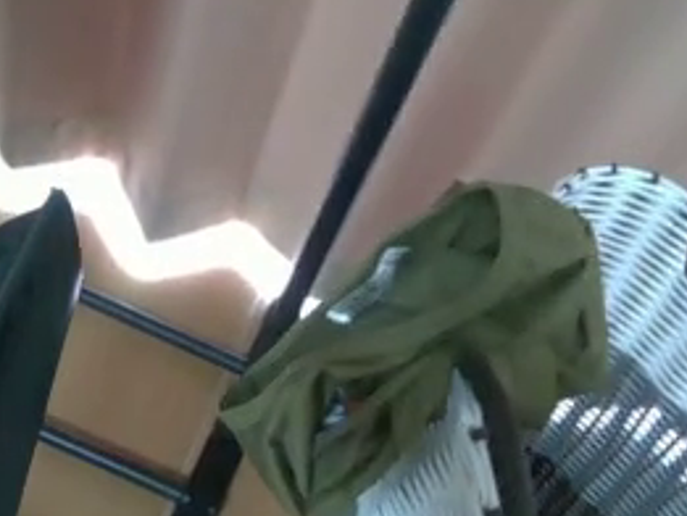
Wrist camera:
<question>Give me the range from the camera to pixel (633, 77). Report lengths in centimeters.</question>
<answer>67.4 cm.</answer>
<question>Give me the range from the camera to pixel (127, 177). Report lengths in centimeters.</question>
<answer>88.7 cm.</answer>
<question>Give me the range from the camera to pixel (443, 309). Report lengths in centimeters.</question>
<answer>38.7 cm.</answer>
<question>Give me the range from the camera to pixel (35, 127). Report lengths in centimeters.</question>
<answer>86.0 cm.</answer>
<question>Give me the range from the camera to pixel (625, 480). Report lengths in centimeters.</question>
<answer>62.4 cm.</answer>
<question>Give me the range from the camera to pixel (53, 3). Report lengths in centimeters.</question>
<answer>73.9 cm.</answer>
